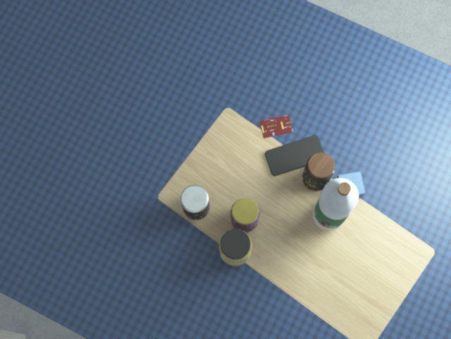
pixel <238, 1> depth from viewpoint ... 2.24 m
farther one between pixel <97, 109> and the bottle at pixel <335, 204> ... pixel <97, 109>
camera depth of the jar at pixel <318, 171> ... 1.96 m
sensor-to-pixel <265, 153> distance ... 2.11 m
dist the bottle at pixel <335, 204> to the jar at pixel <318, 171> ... 0.16 m
